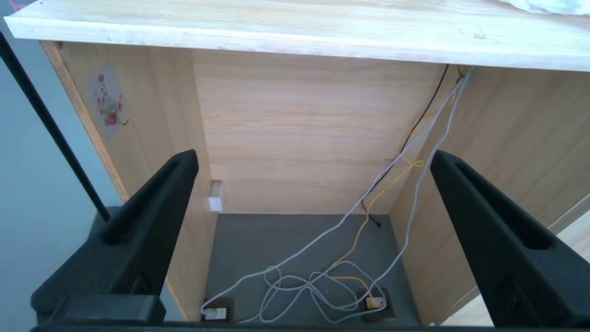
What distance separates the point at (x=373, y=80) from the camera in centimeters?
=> 94.2 cm
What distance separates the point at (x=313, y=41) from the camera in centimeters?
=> 29.1 cm
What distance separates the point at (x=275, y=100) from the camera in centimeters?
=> 96.8 cm
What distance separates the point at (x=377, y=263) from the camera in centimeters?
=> 127.0 cm
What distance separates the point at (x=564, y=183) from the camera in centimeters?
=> 62.3 cm
